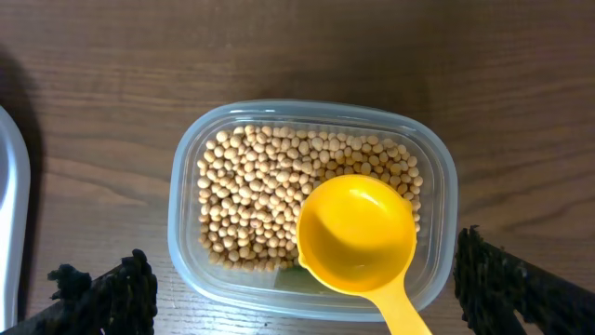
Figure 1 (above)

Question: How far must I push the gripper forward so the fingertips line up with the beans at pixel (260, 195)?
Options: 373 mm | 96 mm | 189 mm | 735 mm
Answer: 96 mm

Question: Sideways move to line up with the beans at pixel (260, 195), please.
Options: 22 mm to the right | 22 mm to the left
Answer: 22 mm to the left

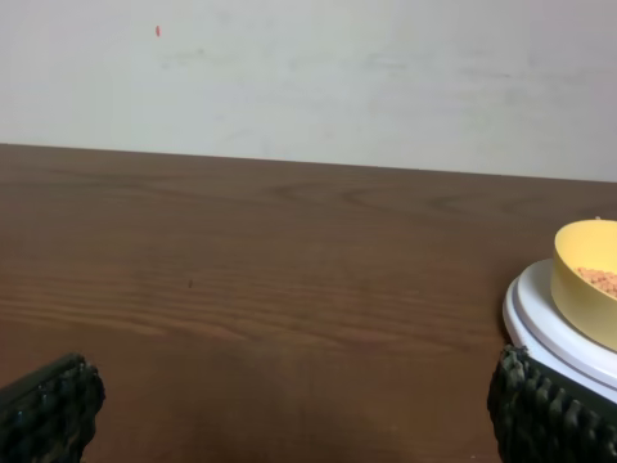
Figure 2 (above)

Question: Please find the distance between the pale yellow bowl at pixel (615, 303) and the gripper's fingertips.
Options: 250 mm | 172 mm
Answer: 250 mm

